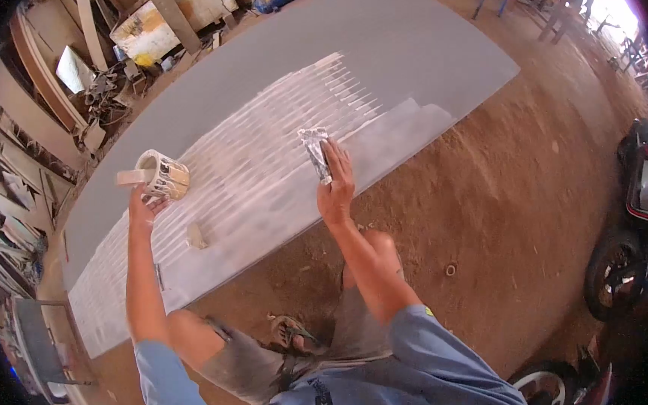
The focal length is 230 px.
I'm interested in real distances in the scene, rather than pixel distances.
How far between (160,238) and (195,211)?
148mm

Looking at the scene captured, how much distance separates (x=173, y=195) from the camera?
1.644 feet

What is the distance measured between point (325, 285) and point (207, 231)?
442 mm

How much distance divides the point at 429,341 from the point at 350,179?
1.043 ft

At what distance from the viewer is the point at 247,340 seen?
1.638 feet

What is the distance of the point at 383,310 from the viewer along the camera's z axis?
357mm

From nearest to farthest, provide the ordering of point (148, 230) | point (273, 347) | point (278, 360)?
point (148, 230), point (278, 360), point (273, 347)

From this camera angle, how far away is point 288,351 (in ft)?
1.722

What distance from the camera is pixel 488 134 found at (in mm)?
808

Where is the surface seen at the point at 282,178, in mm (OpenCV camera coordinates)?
(-94, -56, 524)

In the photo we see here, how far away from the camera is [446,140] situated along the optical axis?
80.5 cm

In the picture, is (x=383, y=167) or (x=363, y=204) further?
(x=363, y=204)

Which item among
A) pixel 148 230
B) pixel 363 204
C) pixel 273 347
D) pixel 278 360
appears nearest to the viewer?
pixel 148 230

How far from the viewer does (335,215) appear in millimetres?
434

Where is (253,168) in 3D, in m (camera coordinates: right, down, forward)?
(-0.172, -0.080, 0.539)

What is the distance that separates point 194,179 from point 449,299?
950 millimetres

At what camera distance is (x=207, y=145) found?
0.568 meters

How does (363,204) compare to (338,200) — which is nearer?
(338,200)

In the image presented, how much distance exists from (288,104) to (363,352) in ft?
2.092

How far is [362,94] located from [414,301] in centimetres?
49.0

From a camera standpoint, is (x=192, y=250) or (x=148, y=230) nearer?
(x=148, y=230)

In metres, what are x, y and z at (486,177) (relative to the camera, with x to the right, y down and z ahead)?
(0.662, -0.093, 0.771)

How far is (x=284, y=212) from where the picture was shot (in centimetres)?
51.0
